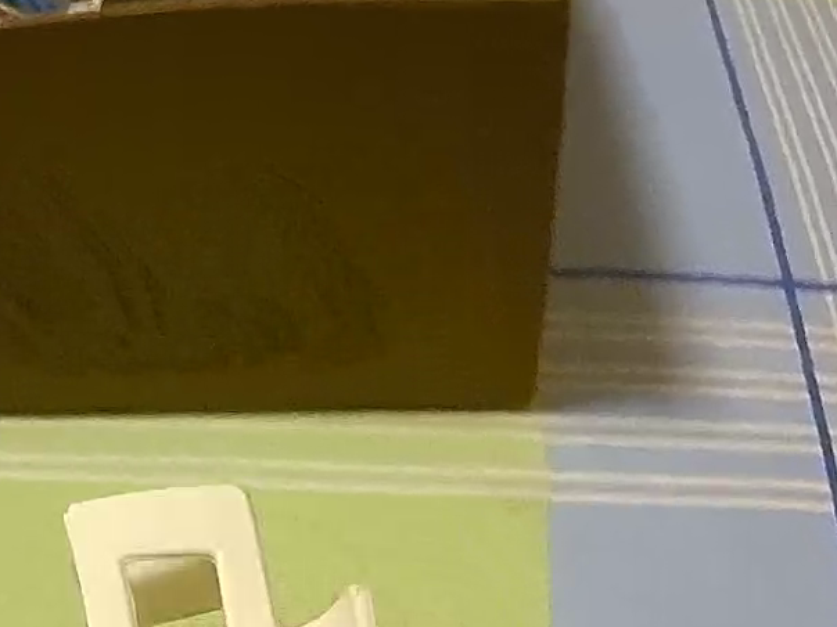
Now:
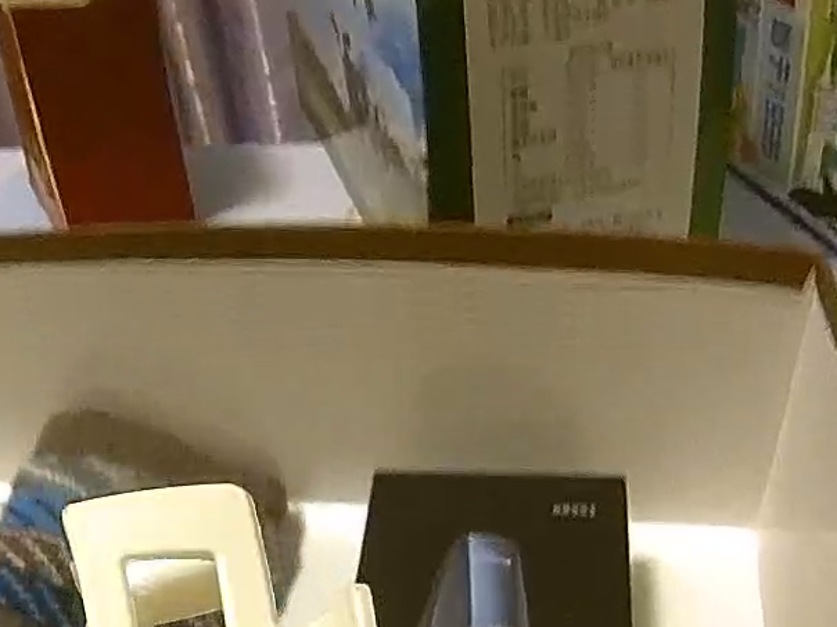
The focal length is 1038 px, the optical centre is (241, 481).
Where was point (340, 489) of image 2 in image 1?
out of view
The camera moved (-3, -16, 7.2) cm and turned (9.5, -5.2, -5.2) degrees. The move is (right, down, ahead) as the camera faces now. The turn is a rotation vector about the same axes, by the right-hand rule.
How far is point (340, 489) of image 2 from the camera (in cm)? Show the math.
In image 1: out of view, so can't triangulate
Estimated depth ≈ 35.6 cm
